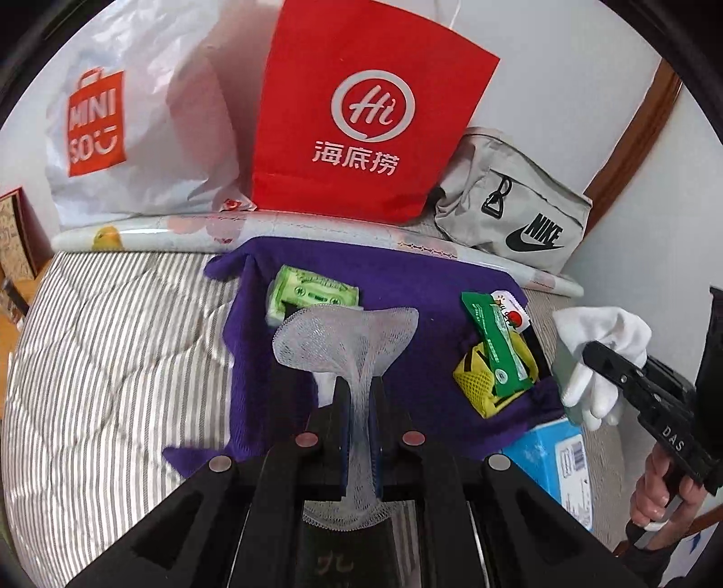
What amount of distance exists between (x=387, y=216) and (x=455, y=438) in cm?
27.9

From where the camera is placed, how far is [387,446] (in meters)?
0.074

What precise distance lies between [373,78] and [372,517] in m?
0.321

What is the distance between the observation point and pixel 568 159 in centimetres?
39.9

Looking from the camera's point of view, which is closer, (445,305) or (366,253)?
(366,253)

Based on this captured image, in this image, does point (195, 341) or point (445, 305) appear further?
point (445, 305)

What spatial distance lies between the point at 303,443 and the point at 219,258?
8.33 inches

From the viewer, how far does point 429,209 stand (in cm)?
40.8

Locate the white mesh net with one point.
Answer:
(345,335)

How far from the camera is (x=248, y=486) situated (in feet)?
0.201

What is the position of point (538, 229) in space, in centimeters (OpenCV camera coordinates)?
(28.2, -13.2, 34.9)

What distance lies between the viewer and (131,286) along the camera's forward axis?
0.685 feet

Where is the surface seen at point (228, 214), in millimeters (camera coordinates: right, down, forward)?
(-130, -101, 247)

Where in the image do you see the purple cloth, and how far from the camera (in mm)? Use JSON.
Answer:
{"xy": [407, 290], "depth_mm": 299}

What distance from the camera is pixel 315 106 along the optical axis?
0.216m

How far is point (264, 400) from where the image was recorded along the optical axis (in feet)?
0.573

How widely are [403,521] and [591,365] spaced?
0.619ft

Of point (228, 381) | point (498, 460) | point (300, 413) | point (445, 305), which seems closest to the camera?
point (498, 460)

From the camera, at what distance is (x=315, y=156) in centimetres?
26.7
